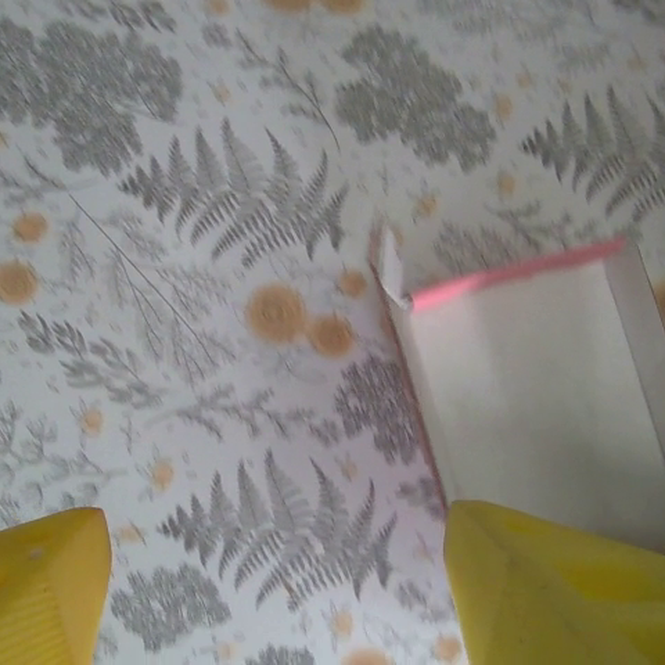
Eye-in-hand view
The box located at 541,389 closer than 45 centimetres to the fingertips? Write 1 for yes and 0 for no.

1

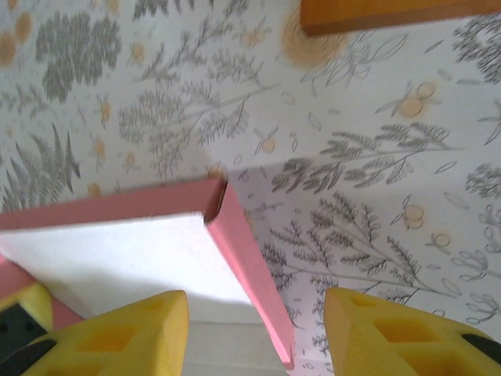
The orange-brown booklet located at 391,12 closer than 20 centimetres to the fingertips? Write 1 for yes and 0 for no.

1

